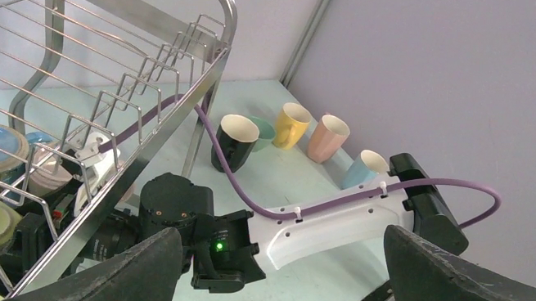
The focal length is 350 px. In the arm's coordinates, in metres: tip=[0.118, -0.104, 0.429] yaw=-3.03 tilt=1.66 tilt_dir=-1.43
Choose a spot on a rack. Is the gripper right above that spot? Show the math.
Rack: at (62, 23)
Where the gripper would land: below the image
Error right in the image ≈ -0.223 m
Error up in the image ≈ 0.336 m
Image right, in the arm's axes = (cos(yaw), sin(yaw)) = (cos(-3.03), sin(-3.03)) = (-0.994, -0.111)
Image up, in the arm's axes = (-sin(yaw), cos(yaw)) = (0.111, -0.994)
Move = error right · image right + error up · image up = -0.223 · (-0.994, -0.111) + 0.336 · (0.111, -0.994) = (0.259, -0.309) m
Goal = tip + move = (0.118, -0.104) + (0.259, -0.309) = (0.377, -0.413) m
Distance to move = √(0.259² + (-0.309)²) = 0.403 m
Lined up (within 0.02 m)? 0.403 ≥ 0.02, so no
